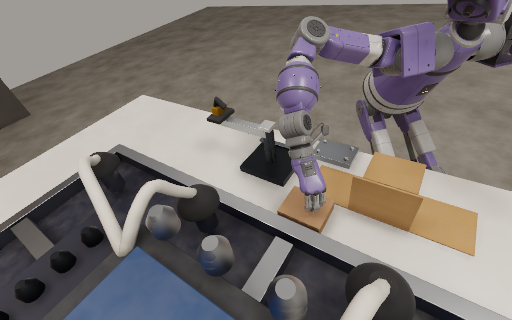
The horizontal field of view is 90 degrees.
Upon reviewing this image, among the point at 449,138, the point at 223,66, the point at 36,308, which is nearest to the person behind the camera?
the point at 36,308

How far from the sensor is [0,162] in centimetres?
268.6

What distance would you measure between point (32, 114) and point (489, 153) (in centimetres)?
502.2

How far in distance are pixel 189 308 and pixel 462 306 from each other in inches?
19.54

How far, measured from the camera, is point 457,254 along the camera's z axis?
0.617 meters

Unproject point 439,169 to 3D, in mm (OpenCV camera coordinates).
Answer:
(853, 44, 1191)

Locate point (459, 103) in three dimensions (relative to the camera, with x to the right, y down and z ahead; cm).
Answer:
(185.2, -51.4, 233.2)

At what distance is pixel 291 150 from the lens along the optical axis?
2.172 ft

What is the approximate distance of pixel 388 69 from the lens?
82.6 cm

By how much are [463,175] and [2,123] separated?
4918 mm

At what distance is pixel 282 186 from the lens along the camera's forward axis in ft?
2.790

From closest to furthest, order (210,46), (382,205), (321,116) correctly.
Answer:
(382,205)
(321,116)
(210,46)

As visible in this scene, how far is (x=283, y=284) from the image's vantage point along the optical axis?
11.95 inches

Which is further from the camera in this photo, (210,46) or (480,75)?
(210,46)

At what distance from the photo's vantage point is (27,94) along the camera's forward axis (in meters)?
4.075

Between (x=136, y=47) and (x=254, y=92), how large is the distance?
11.660ft

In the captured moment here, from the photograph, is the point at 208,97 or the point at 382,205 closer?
the point at 382,205

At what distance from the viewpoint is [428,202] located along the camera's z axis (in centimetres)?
72.8

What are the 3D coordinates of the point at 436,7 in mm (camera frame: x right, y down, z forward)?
(3113, -2630, 4419)

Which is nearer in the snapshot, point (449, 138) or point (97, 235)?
point (97, 235)

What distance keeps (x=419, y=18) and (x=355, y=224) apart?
4.828 metres

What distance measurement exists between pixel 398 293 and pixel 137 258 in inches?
16.54

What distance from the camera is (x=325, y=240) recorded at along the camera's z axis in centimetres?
61.1
